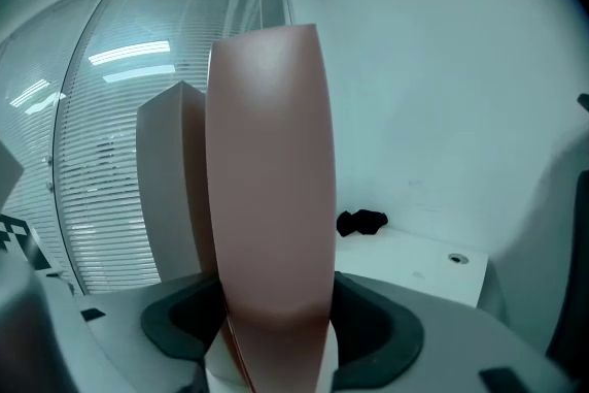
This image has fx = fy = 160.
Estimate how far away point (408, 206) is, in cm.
51.8
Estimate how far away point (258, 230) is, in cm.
6.1
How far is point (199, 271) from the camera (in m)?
0.107
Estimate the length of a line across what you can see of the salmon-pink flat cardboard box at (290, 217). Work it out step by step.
Actual span: about 5.3 cm
Edge pixels: (211, 221), (335, 216)
Apparent span = sqrt((335 - 211)^2 + (221 - 216)^2) = 124 px
